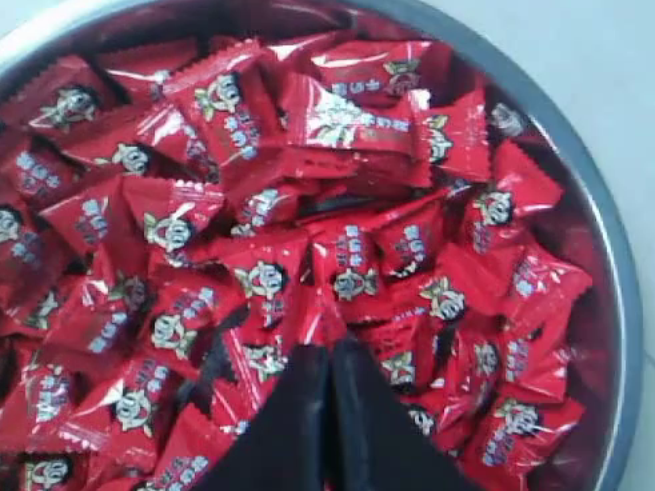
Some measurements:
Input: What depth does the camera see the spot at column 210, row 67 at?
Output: 19.1cm
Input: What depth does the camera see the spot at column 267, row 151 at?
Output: 19.4cm
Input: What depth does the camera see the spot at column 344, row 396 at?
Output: 9.6cm
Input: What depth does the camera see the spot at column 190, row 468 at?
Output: 21.2cm
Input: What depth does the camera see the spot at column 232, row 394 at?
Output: 21.9cm
